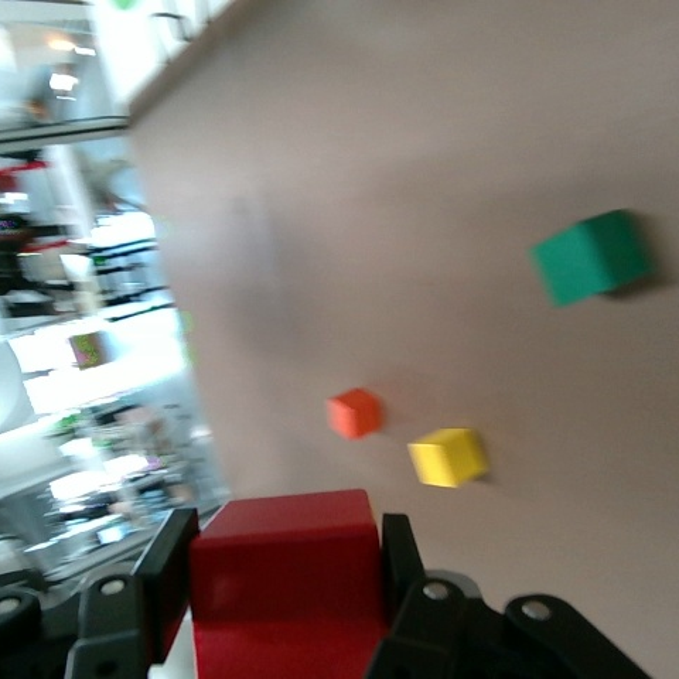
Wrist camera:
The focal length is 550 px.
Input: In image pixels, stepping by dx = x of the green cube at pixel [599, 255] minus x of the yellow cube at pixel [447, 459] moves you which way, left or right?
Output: right
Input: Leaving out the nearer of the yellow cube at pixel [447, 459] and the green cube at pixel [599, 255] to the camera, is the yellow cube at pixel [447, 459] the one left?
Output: yes
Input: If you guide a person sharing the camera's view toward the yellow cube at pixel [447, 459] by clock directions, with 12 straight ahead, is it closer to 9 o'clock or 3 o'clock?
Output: 3 o'clock
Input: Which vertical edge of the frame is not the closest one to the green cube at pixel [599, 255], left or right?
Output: left
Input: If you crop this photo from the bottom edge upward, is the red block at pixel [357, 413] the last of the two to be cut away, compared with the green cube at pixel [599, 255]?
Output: no
